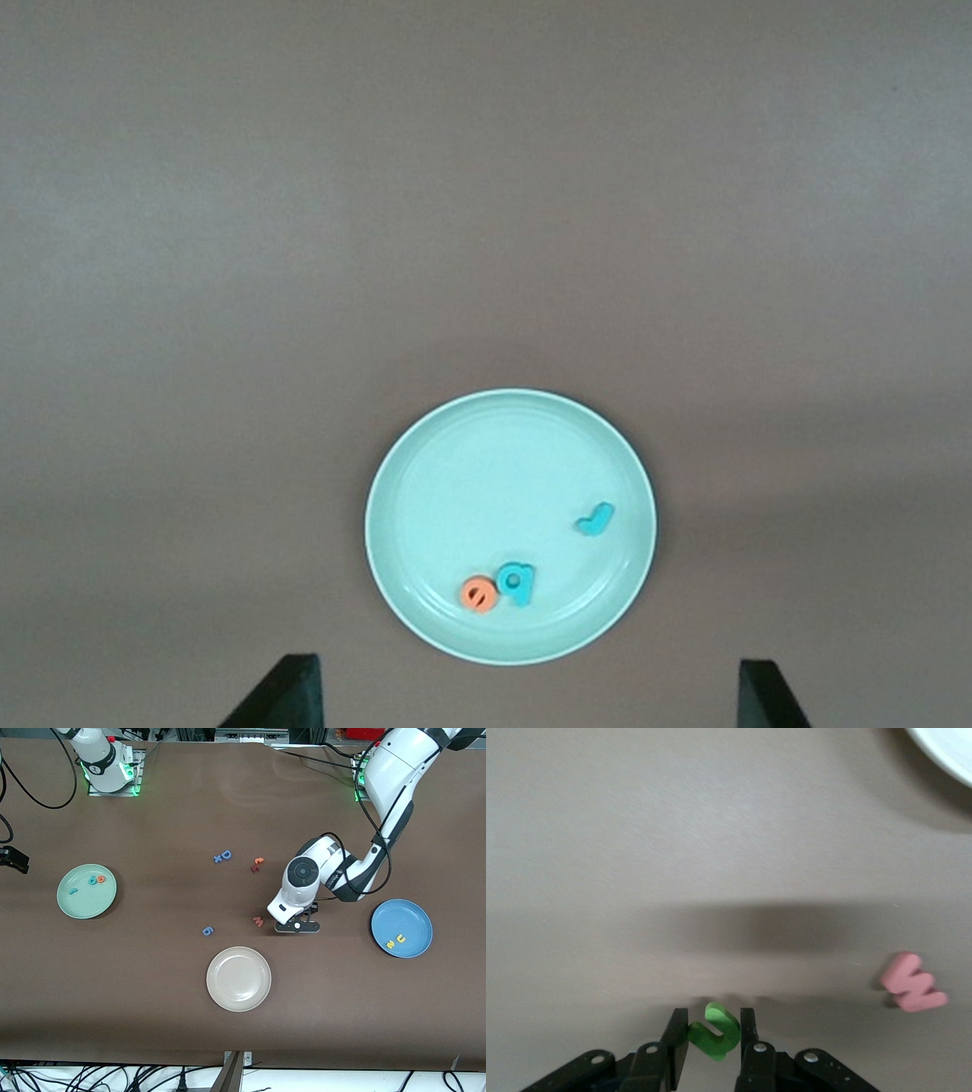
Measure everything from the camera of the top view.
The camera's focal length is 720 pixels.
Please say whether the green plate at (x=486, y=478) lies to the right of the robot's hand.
no
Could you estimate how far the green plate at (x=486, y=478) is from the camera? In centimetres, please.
50.5 cm
